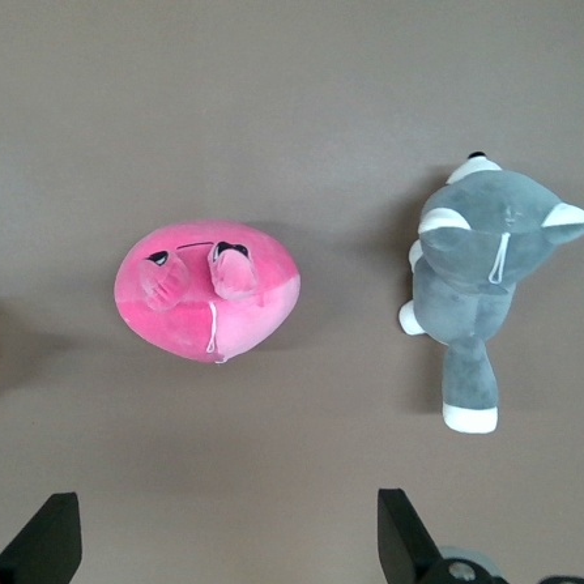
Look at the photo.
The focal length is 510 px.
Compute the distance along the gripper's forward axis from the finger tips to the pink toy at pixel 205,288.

292 mm

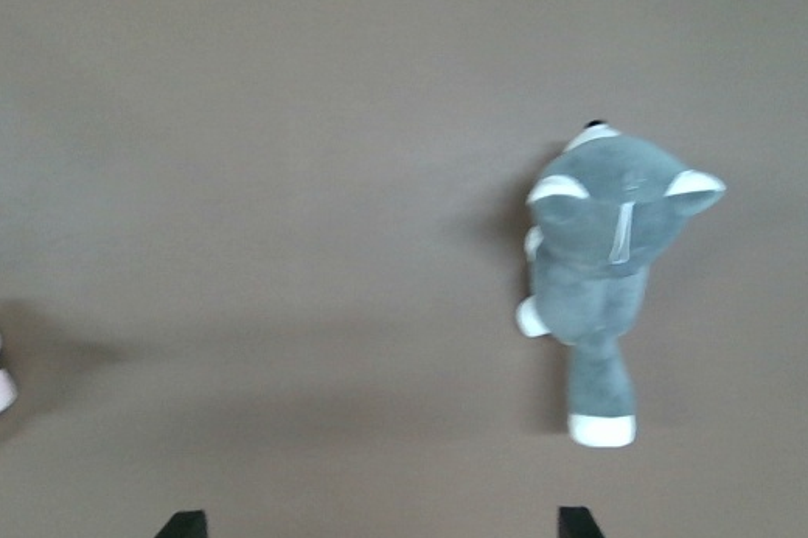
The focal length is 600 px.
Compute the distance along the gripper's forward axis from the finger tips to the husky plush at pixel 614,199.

286 mm

